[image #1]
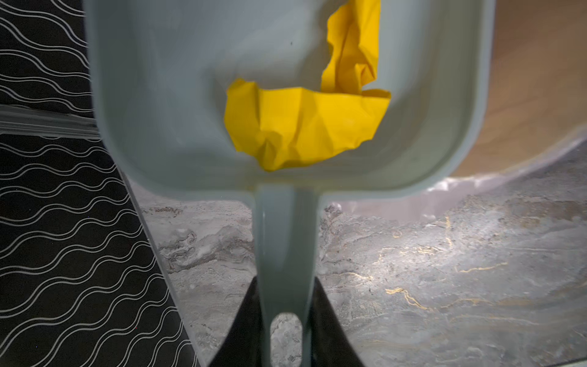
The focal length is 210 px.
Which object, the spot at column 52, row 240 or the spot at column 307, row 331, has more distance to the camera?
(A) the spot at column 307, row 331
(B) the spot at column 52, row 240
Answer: (B)
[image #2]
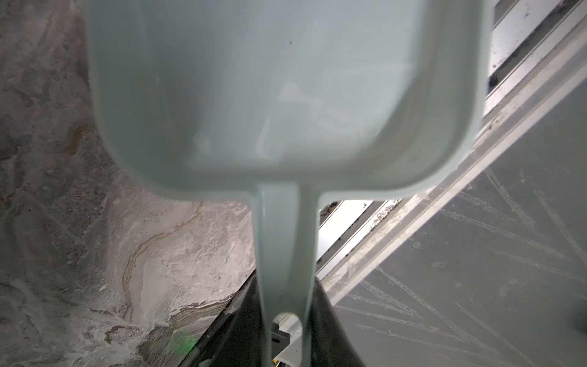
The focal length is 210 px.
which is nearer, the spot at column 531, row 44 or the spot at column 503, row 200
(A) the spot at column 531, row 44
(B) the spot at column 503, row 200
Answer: (A)
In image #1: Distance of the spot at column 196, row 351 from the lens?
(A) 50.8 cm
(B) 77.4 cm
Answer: (A)
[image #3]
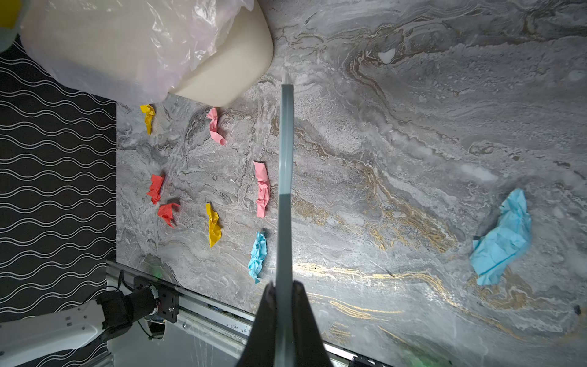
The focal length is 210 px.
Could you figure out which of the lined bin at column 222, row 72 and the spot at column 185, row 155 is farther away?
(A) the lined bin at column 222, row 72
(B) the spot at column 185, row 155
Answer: (B)
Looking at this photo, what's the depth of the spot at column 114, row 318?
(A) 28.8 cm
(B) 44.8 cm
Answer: (B)
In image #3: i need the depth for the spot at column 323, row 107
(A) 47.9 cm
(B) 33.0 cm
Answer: (B)
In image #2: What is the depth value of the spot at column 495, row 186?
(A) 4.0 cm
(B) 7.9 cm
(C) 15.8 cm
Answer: (C)
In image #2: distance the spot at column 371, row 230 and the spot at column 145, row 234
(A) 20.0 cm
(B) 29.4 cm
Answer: (A)
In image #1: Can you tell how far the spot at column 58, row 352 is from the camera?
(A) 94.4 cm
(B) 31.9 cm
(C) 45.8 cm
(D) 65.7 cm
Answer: (B)
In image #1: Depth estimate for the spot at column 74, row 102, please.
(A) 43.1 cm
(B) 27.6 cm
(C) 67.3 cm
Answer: (A)
